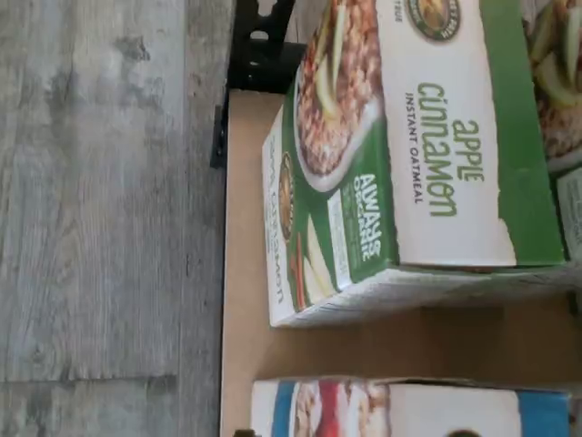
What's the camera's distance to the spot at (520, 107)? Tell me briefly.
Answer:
In this image, the depth of the spot at (520, 107) is roughly 7.8 inches.
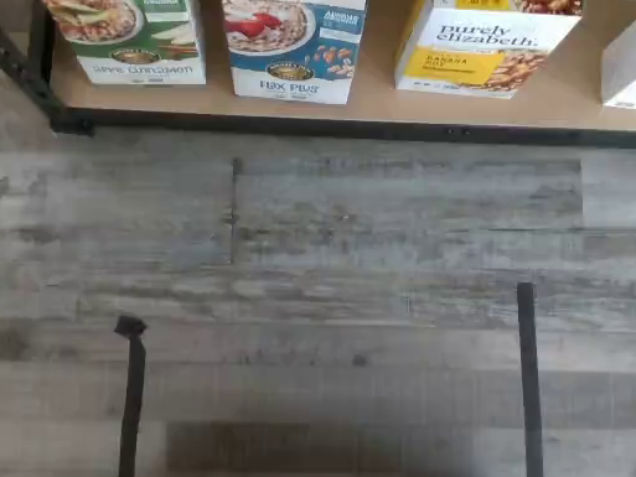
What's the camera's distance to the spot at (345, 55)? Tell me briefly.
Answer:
In this image, the depth of the spot at (345, 55) is roughly 28.3 inches.
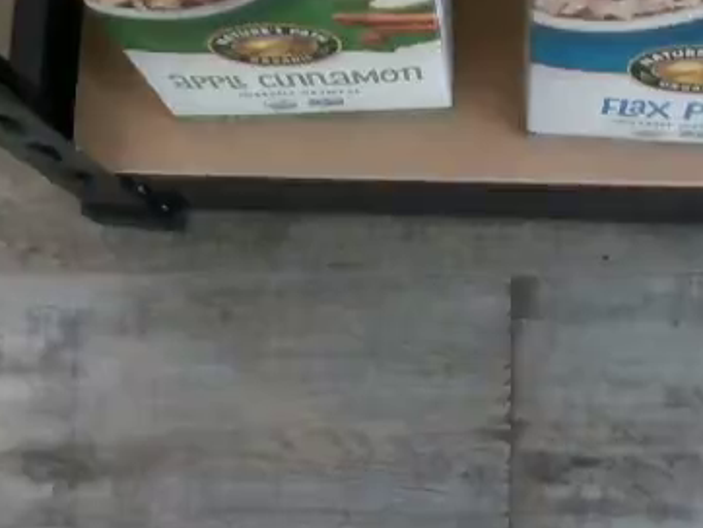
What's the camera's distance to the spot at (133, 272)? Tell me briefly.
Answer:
In this image, the depth of the spot at (133, 272) is roughly 24.3 inches.
